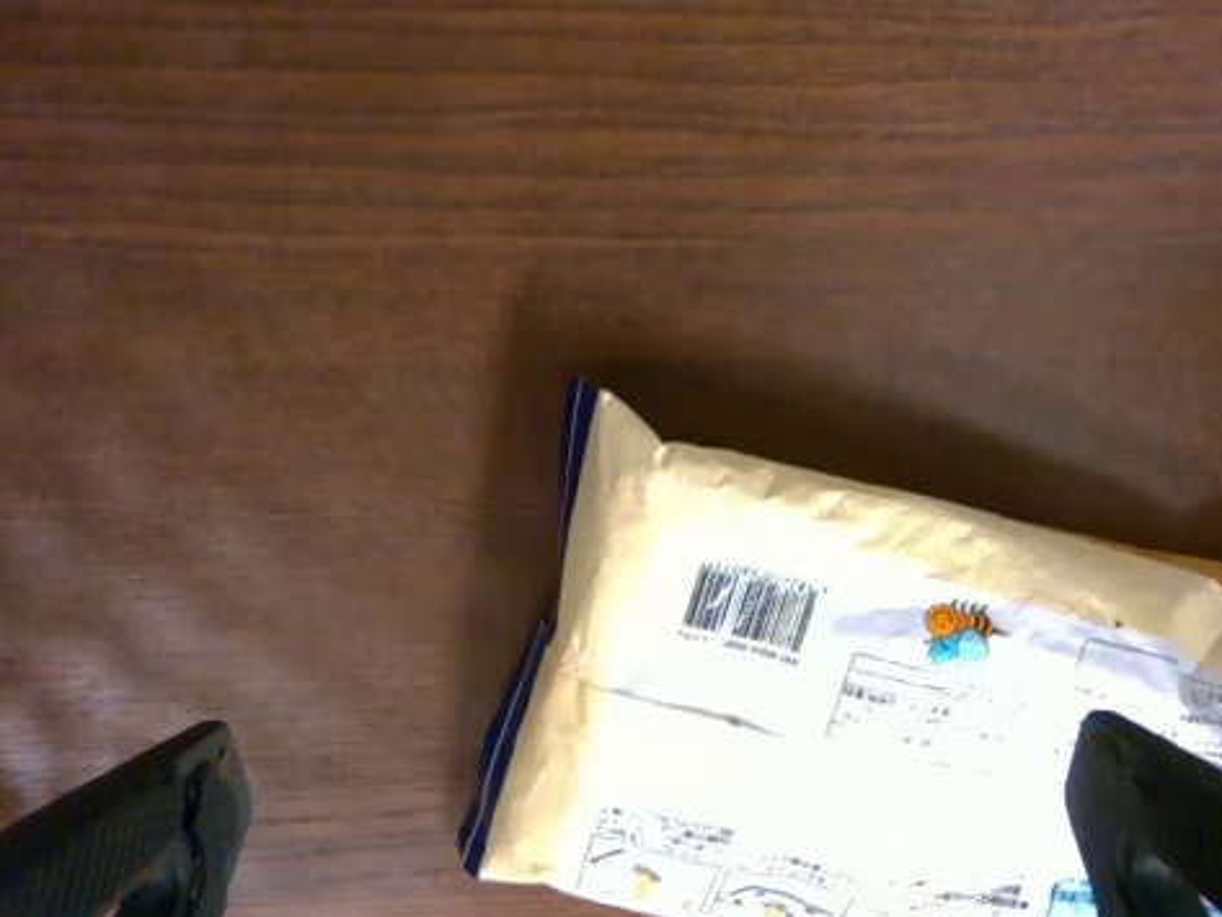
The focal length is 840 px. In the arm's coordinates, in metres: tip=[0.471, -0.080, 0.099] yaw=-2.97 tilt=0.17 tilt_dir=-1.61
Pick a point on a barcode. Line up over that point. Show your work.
Barcode: at (755, 605)
Going straight down, the gripper lands at: (647, 530)
Offset right in the image: about 0.022 m
Offset up in the image: about -0.017 m
Image right, in the arm's axes = (cos(yaw), sin(yaw)) = (cos(-2.97), sin(-2.97)) = (-0.985, -0.171)
Image up, in the arm's axes = (-sin(yaw), cos(yaw)) = (0.171, -0.985)
Move = offset right * image right + offset up * image up = 0.022 * (-0.985, -0.171) + (-0.017) * (0.171, -0.985) = (-0.025, 0.013) m
Target = tip + move = (0.471, -0.080) + (-0.025, 0.013) = (0.446, -0.067) m
Length of the move = sqrt((-0.025)^2 + 0.013^2) = 0.028 m
Already lined up (within 0.02 m)? 0.028 >= 0.02, so no
